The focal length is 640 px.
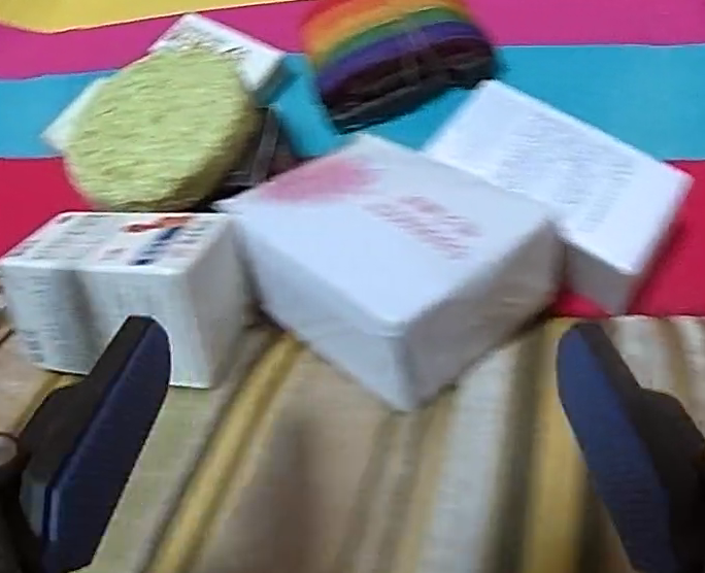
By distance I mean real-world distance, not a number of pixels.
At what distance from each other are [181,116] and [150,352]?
5.44 inches

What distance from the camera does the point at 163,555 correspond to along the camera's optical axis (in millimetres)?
143

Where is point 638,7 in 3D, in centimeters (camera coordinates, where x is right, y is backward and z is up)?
(13.8, -25.8, 12.7)

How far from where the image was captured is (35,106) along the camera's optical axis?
0.341m

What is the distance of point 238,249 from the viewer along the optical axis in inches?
7.68

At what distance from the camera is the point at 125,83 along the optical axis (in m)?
0.242

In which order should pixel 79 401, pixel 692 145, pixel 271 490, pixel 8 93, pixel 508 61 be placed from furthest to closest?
pixel 8 93 > pixel 508 61 > pixel 692 145 > pixel 271 490 > pixel 79 401

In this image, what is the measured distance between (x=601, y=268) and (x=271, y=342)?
10.5 centimetres

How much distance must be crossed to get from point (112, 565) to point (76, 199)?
8.12 inches

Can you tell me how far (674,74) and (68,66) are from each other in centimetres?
34.2

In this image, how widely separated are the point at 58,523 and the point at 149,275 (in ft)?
0.323

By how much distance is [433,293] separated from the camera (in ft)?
0.511

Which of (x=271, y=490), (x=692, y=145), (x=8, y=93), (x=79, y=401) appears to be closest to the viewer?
(x=79, y=401)

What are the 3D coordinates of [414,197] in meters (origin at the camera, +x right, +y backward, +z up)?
(0.018, -0.186, 0.026)

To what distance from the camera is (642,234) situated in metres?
0.179

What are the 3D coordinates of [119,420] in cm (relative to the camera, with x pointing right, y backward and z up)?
(-3.6, -9.4, -2.2)

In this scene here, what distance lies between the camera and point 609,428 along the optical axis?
0.304ft

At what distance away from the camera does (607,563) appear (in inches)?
4.99

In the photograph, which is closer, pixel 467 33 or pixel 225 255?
pixel 225 255

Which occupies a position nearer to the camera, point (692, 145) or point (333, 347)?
point (333, 347)

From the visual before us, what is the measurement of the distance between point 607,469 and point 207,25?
0.961 ft

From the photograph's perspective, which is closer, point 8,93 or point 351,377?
point 351,377

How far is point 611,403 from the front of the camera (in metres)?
0.093
